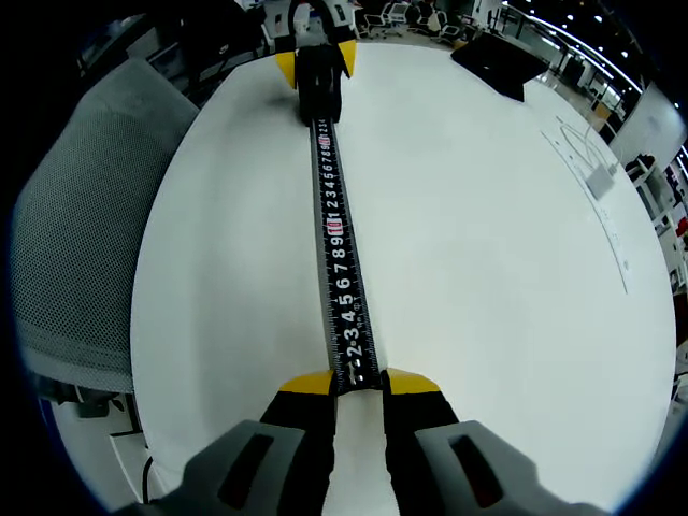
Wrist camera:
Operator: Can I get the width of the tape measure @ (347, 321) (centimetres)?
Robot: Looks like 2.5 cm.
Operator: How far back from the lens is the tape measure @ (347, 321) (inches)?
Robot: The tape measure @ (347, 321) sits about 4.9 in away.
